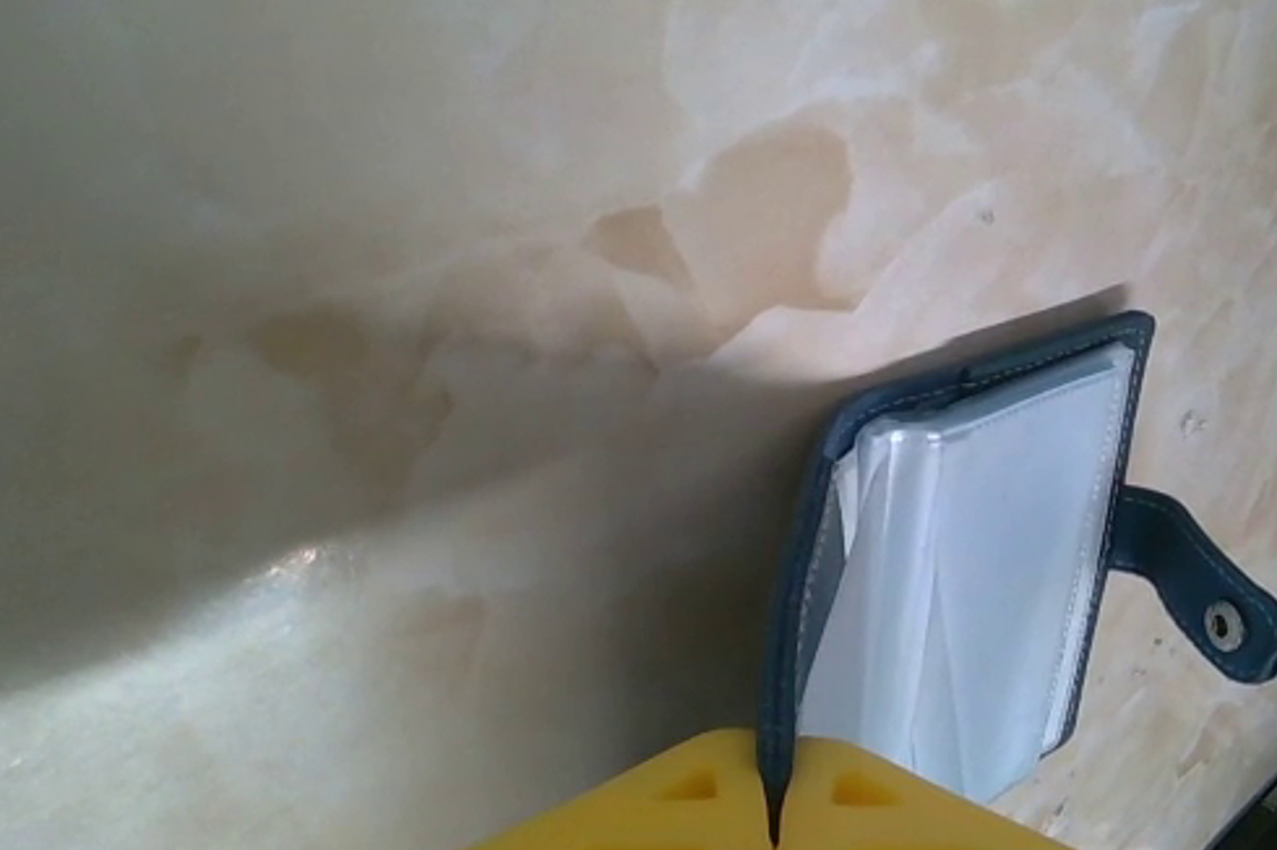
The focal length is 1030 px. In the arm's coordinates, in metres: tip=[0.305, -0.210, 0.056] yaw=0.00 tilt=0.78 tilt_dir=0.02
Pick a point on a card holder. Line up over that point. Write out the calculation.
Card holder: at (968, 512)
Where the gripper would land: (521, 597)
Offset right in the image ≈ 0.072 m
Offset up in the image ≈ -0.013 m, ignoring height (the point only appears above the landing spot because of the viewpoint)
Image right, in the arm's axes = (cos(yaw), sin(yaw)) = (cos(0.00), sin(0.00)) = (1.000, 0.000)
Image up, in the arm's axes = (-sin(yaw), cos(yaw)) = (0.000, 1.000)
Move = offset right × image right + offset up × image up = 0.072 × (1.000, 0.000) + (-0.013) × (0.000, 1.000) = (0.072, -0.013) m
Target = tip + move = (0.305, -0.210) + (0.072, -0.013) = (0.377, -0.223) m
Length of the move = √(0.072² + (-0.013)²) = 0.073 m
Lined up to begin with (within 0.02 m)? 0.073 ≥ 0.02, so no
